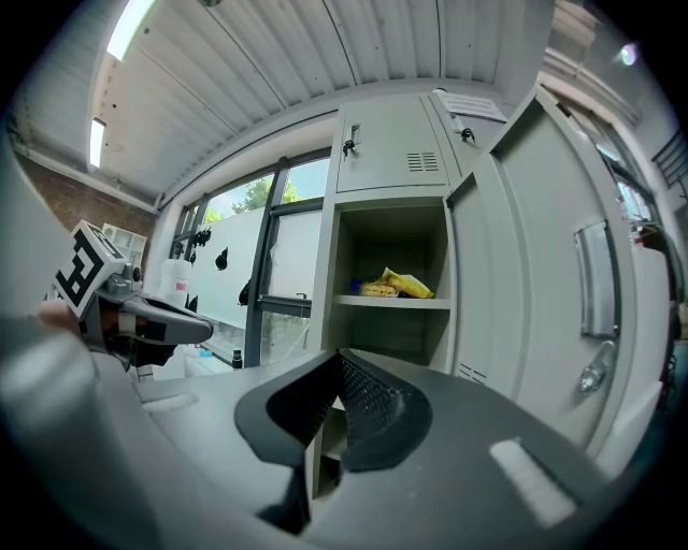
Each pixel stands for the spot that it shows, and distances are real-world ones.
Between the point at (427, 214) and the point at (294, 165), the distance is 1.70 m.
Between the point at (452, 341) and the point at (238, 257), the distance is 1.83 m.
Between the point at (329, 305) and the point at (277, 378), the distance is 0.28 m.
